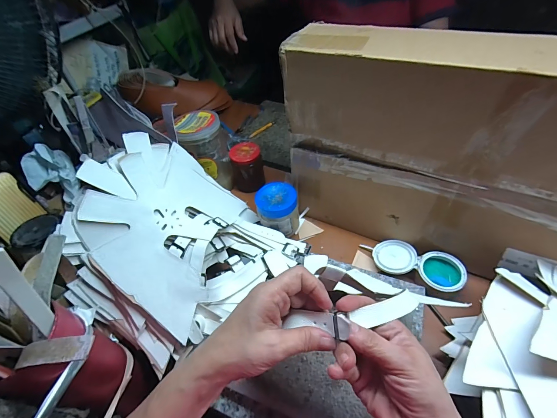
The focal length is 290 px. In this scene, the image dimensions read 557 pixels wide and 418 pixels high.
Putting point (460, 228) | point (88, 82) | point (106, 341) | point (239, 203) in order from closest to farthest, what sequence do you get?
1. point (106, 341)
2. point (460, 228)
3. point (239, 203)
4. point (88, 82)

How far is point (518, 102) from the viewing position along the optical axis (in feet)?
0.955

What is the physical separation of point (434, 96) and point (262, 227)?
326 mm

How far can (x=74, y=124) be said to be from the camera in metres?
0.486

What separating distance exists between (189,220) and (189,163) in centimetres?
10.8

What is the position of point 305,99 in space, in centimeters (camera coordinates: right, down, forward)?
(3.9, -16.1, 42.2)

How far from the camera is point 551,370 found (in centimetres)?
28.3

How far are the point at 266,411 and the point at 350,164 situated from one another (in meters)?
0.359

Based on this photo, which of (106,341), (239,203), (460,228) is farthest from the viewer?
(239,203)

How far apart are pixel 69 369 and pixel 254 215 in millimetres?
361

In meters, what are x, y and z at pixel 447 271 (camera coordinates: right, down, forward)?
(0.276, 0.101, 0.466)

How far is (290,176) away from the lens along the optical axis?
1.766ft

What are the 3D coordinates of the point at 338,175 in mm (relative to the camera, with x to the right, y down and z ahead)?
(100, -56, 480)

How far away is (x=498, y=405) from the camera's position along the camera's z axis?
0.916 ft

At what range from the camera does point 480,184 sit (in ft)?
1.255

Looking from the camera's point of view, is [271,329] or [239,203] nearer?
[271,329]

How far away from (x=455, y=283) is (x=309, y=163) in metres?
0.298

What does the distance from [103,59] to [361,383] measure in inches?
40.71

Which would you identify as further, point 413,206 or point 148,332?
point 413,206

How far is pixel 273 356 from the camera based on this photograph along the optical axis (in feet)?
0.741

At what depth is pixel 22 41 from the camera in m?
0.482

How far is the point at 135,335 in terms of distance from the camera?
0.410m

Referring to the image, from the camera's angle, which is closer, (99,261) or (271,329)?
(271,329)
